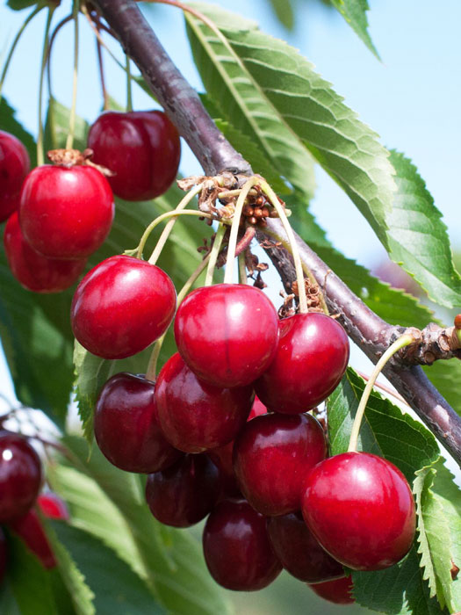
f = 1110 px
estimated width of the dark red cherry @ (360, 510): 2.2 cm
3D distance between the cherry stem @ (161, 340) and the green leaf @ (291, 111): 8.5 cm
the long green stem @ (370, 387)–the dark red cherry @ (360, 510) distance: 2.7 cm
